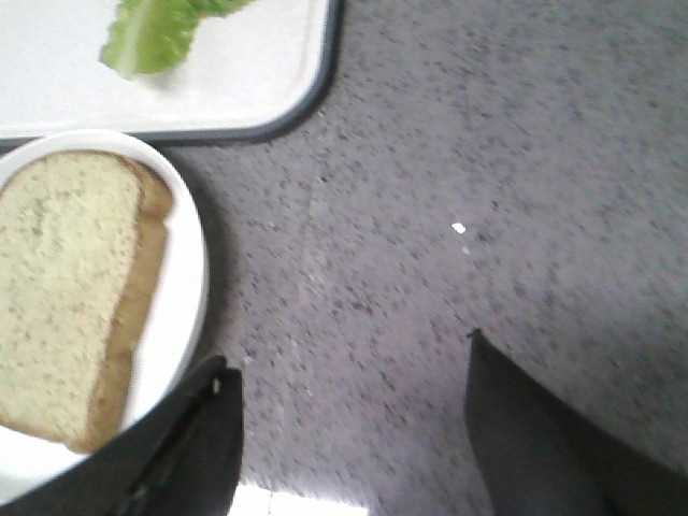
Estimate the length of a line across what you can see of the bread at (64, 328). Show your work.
True size ≈ 14.1 cm
Endpoints: (47, 437), (93, 152)
Size in the image = √((93 - 47)² + (437 - 152)²) = 289 px
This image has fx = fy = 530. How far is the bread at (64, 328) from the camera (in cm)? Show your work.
Depth = focal length · true size / size in the image = 530 · 14.1 / 289 = 25.9 cm
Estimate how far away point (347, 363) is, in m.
0.228
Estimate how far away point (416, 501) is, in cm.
20.2
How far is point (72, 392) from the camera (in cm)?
23.5
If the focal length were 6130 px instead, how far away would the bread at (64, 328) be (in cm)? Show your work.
Depth = focal length · true size / size in the image = 6130 · 14.1 / 289 = 299.1 cm
